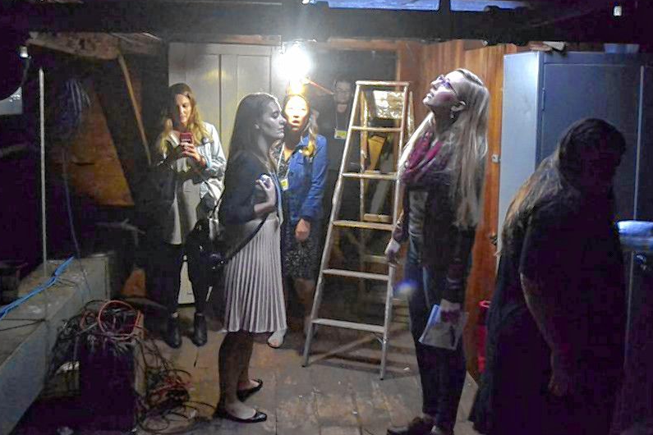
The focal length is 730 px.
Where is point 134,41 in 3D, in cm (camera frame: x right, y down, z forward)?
(-128, -117, 492)

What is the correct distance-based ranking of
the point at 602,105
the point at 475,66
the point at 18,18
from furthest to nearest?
the point at 475,66 > the point at 602,105 > the point at 18,18

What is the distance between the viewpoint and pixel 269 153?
3.85 meters

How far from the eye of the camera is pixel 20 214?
179 inches

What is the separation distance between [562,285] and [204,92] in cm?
392

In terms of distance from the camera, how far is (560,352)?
2343 millimetres

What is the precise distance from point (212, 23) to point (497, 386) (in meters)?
1.72

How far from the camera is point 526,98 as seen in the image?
3412mm

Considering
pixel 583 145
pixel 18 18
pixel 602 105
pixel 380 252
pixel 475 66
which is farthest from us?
pixel 380 252

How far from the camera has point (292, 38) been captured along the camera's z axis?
9.13 feet

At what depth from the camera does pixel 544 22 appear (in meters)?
2.81

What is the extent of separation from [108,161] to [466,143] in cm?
297

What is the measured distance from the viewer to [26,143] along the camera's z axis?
4.40 m

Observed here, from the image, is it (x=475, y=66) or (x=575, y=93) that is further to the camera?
(x=475, y=66)

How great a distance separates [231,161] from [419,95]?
8.24 feet

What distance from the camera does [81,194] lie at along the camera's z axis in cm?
531

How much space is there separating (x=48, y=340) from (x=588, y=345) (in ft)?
8.77

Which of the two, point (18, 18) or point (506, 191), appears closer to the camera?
point (18, 18)

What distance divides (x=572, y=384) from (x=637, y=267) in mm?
1158

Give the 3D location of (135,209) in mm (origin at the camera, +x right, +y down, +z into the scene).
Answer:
(-1385, -58, 5403)

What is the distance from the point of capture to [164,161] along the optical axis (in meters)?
4.91

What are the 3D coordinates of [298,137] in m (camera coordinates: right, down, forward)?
(-0.20, -0.57, 5.22)
